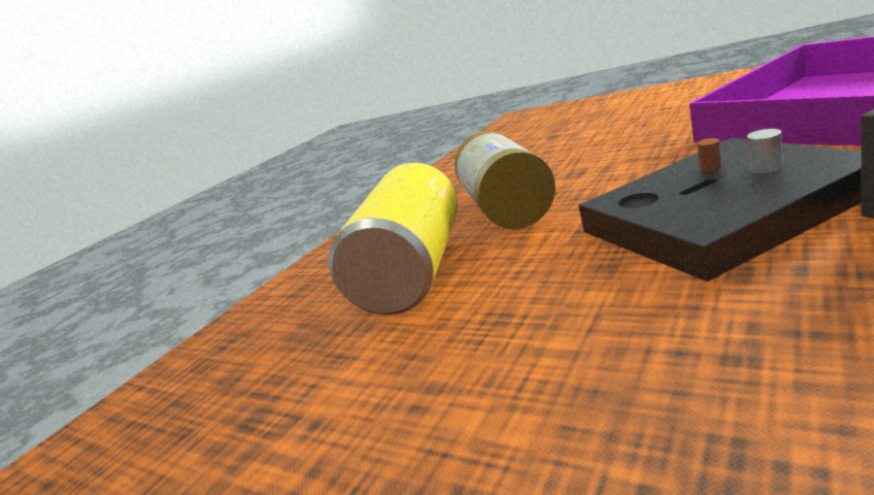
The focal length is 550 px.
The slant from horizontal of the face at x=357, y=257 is 90°.
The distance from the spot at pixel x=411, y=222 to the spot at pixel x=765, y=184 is 21 centimetres.
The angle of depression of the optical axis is 22°.
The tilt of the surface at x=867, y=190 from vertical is 0°.
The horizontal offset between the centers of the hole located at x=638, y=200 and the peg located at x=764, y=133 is 8 centimetres.
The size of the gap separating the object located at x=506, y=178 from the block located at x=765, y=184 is 4 centimetres.
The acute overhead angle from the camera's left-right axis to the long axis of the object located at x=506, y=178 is 81°.
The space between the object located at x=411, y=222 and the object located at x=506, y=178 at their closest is 1 centimetre.
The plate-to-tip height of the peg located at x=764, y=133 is 2 centimetres.
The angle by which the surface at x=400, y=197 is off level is 25°.
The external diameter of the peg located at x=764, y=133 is 2 centimetres.
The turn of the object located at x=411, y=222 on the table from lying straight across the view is 80°.
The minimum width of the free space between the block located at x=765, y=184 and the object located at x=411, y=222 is 9 centimetres.
